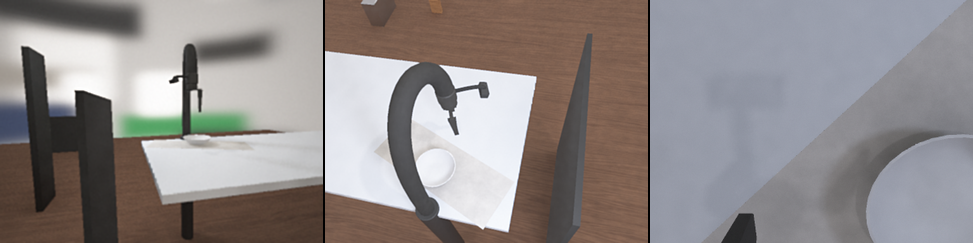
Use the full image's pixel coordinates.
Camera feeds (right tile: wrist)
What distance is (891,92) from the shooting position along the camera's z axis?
357 millimetres

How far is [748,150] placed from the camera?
403 millimetres

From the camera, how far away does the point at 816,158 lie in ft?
1.302

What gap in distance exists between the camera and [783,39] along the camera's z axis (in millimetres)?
350

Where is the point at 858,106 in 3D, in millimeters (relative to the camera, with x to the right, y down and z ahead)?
(44, -15, 367)

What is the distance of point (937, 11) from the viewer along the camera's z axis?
1.052 ft

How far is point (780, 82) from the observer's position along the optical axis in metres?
0.368

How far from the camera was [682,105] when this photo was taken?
0.390 metres

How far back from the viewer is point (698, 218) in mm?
447
